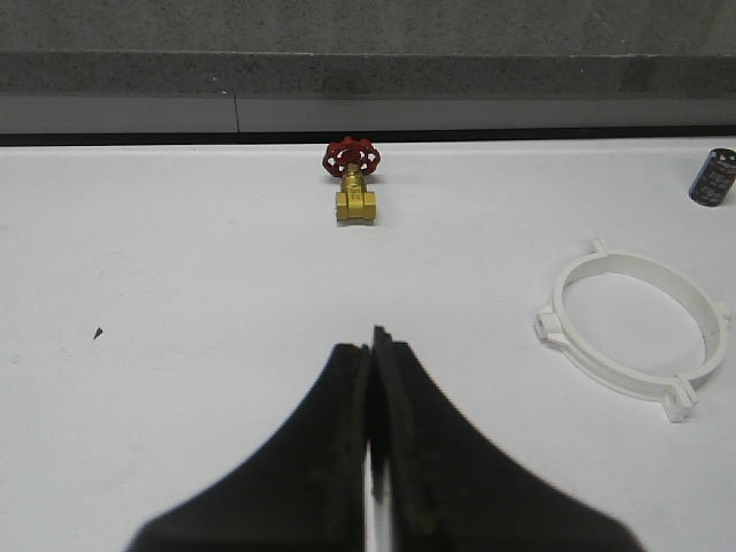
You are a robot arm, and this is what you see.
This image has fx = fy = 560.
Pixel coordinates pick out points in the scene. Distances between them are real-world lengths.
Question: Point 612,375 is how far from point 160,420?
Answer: 11.4 inches.

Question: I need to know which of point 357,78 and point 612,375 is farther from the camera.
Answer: Point 357,78.

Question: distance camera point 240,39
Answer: 20.0 inches.

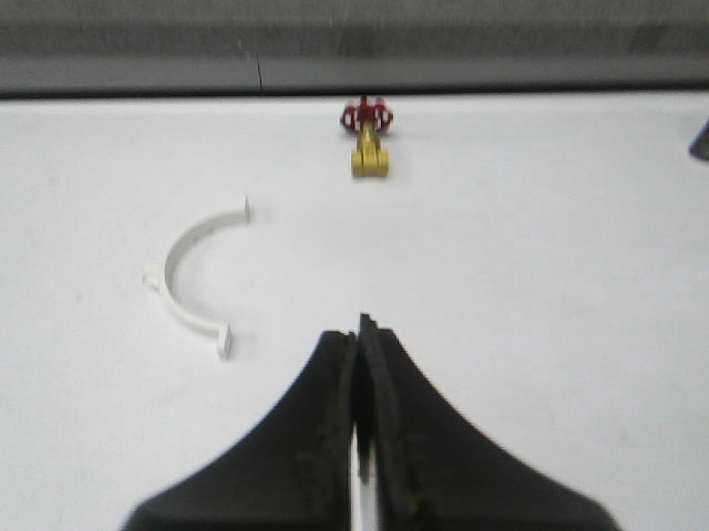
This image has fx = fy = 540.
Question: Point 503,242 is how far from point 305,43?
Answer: 10.5 inches.

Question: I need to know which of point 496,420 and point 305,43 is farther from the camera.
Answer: Point 305,43.

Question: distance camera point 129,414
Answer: 14.6 inches.

